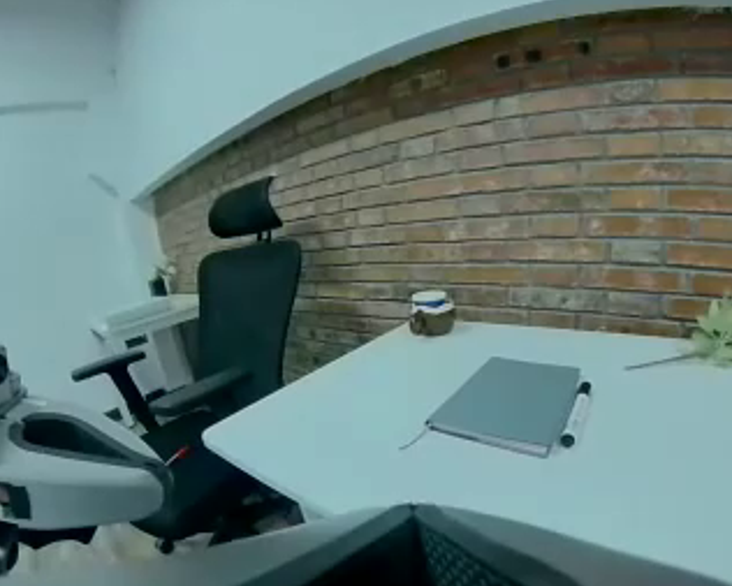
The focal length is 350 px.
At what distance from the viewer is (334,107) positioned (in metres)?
1.116

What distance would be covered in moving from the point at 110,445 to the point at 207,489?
0.733 meters

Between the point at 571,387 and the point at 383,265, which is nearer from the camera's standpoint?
the point at 571,387

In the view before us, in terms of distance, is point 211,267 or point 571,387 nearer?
point 571,387

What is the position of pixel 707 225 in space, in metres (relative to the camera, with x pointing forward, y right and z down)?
(0.527, 0.697, -0.166)

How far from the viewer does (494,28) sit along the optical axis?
0.682 meters

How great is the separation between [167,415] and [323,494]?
46.9 cm

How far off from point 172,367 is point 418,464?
7.623 feet

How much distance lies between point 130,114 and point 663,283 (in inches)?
109.18

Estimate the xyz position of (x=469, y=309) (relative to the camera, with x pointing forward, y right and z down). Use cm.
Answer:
(94.2, 28.5, 4.2)

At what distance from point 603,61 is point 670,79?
15.1cm

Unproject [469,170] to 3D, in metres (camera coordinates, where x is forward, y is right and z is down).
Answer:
(0.869, 0.259, -0.324)

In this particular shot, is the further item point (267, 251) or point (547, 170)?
point (267, 251)

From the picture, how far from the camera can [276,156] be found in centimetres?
134.7

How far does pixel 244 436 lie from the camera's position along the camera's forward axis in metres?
0.448

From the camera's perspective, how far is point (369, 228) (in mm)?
1119

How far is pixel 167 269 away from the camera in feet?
7.266

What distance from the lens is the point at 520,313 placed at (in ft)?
2.779

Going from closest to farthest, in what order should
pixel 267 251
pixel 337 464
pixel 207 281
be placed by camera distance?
pixel 337 464 < pixel 267 251 < pixel 207 281

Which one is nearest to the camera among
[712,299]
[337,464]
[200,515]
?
[337,464]

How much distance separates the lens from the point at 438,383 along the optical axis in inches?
20.55

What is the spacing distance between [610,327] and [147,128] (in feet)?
7.766

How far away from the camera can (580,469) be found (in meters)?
0.277
